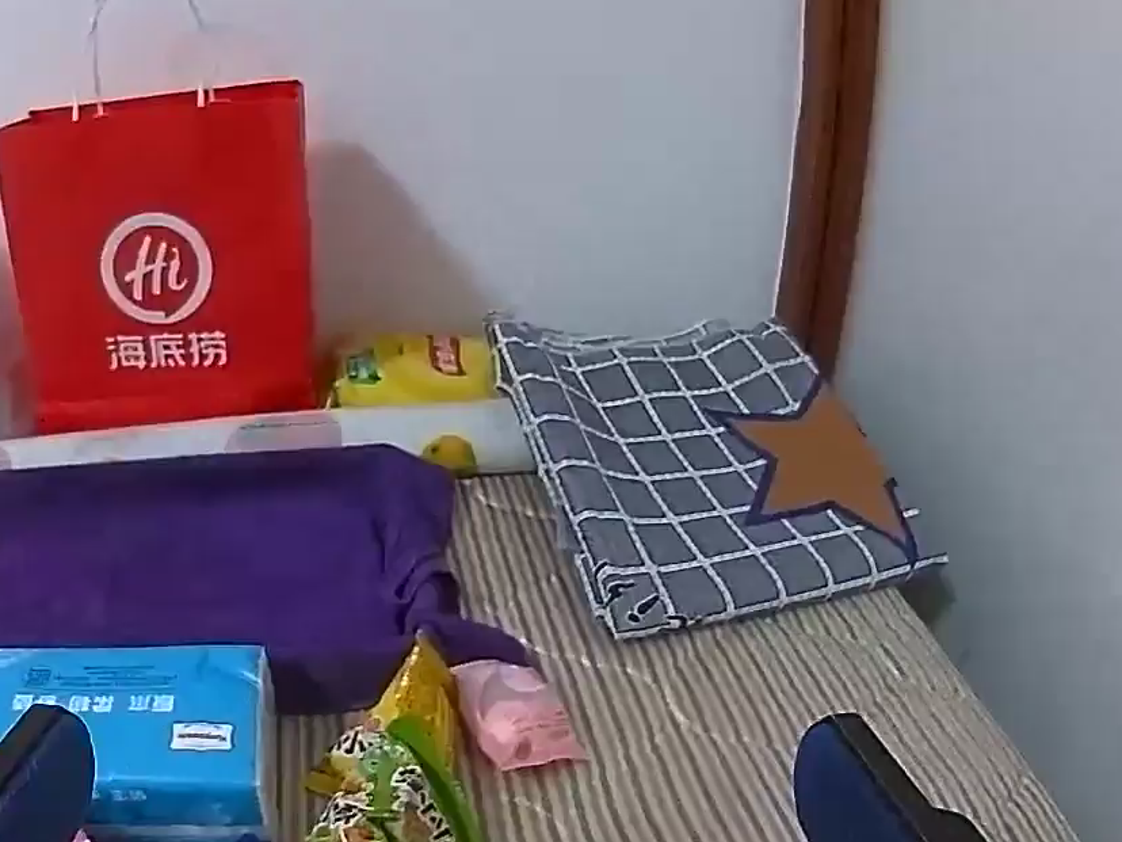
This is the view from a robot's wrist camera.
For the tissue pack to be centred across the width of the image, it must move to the right.
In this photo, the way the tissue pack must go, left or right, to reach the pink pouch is right.
